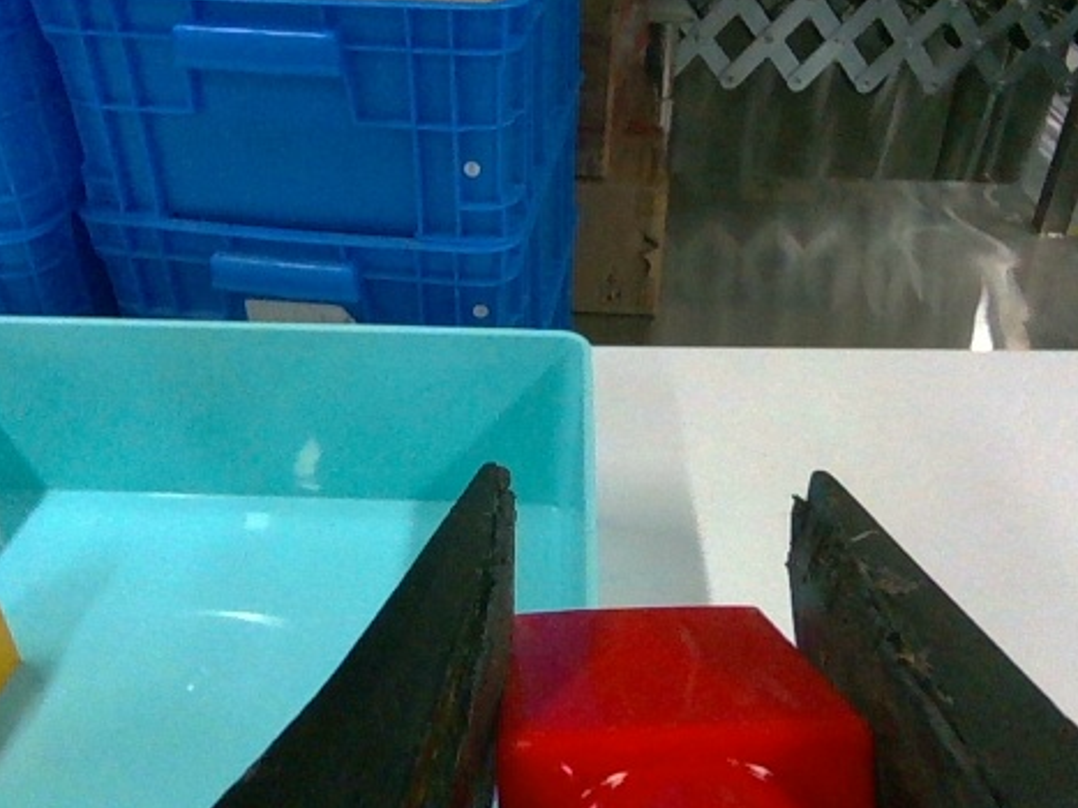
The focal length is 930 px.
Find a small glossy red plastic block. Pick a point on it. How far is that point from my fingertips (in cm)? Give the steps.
Where the fingertips would meet: at (636, 509), depth: about 10.1 cm
Small glossy red plastic block: at (647, 716), depth: about 7.6 cm
Ahead = object depth - fingertip depth = 7.6 - 10.1 = -2.5 cm
Right of the fingertips: about -0.1 cm
Down from the fingertips: about 1.1 cm
Total distance = sqrt(ahead^2 + right^2 + down^2) = sqrt((-2.5)^2 + (-0.1)^2 + 1.1^2) = 2.7 cm
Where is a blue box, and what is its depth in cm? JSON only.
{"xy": [190, 506], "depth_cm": 46.0}
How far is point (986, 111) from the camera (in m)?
2.069
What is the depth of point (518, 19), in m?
0.563
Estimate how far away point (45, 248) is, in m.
0.632
